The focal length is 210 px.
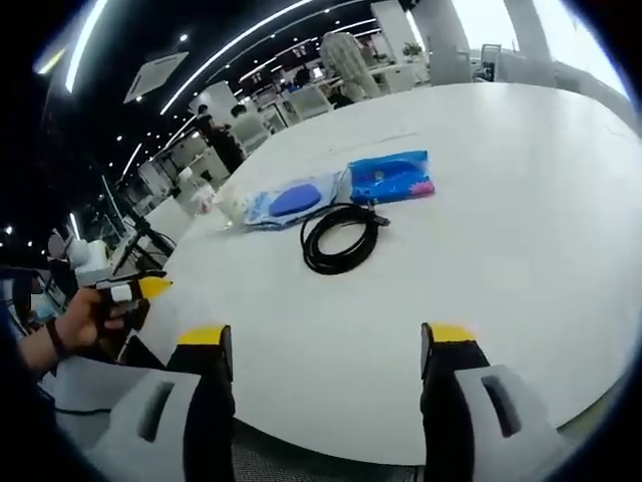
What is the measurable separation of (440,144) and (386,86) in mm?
2723

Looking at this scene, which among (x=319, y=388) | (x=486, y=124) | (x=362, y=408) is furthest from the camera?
(x=486, y=124)

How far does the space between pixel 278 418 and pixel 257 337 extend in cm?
10.4

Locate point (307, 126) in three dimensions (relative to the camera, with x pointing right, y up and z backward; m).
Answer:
(-0.082, 0.525, -0.895)

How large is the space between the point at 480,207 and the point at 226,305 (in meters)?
0.387

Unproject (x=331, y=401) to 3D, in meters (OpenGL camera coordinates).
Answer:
(0.006, -0.145, -0.148)

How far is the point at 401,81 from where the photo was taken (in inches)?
84.08

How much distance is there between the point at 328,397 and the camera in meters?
0.152

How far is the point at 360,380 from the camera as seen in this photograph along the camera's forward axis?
0.505 feet

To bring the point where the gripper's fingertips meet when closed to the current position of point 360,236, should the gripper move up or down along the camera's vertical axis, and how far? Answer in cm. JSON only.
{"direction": "up", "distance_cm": 5.7}

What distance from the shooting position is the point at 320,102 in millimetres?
2155

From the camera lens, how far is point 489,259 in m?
0.172

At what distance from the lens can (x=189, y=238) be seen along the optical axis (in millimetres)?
571

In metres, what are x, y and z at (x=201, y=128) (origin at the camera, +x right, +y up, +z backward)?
(-2.147, 1.909, -2.861)

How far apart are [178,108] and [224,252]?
593.0 cm

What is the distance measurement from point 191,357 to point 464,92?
3.284 ft

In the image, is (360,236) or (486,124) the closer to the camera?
(360,236)

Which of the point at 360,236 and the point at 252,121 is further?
the point at 252,121

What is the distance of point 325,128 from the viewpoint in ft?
2.427

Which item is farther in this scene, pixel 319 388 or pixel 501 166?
pixel 501 166

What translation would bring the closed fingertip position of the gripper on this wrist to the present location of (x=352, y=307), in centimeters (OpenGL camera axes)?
(1.7, -1.7, -8.3)

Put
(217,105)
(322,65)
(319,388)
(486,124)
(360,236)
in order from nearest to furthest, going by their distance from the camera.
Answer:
(319,388) → (360,236) → (486,124) → (322,65) → (217,105)

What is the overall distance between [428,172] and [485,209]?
124 millimetres

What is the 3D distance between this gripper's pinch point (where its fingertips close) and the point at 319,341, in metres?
0.087

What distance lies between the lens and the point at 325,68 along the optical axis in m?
2.247

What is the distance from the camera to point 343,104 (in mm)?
2156

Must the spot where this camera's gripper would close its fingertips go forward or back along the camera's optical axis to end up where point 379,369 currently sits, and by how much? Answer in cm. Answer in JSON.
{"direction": "forward", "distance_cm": 2.7}
